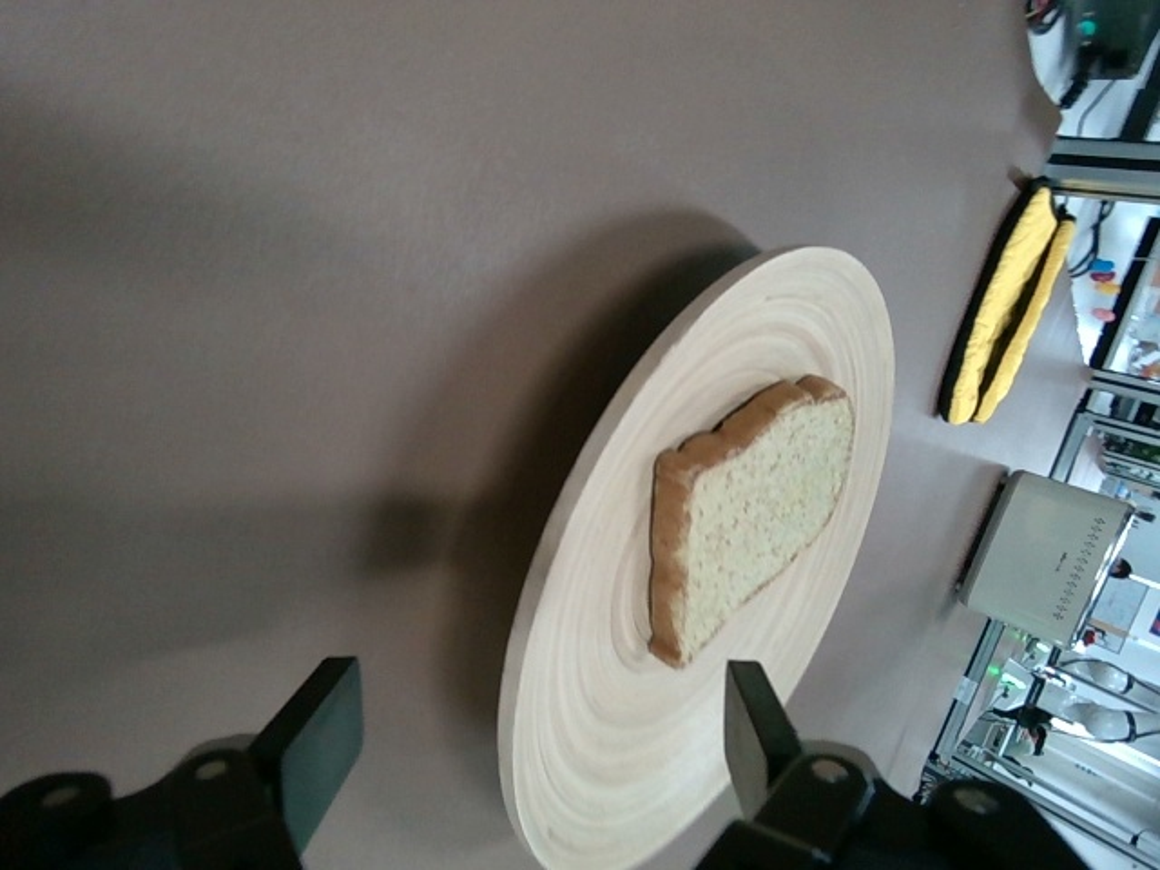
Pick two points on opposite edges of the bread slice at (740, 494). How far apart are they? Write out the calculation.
Actual size ≈ 14.0 cm
Opposite edges: (648, 583), (846, 393)
Apparent size = sqrt((846 - 648)^2 + (583 - 393)^2) = 274 px
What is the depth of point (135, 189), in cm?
14.3
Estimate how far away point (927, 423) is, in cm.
67.4
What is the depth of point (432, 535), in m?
0.237
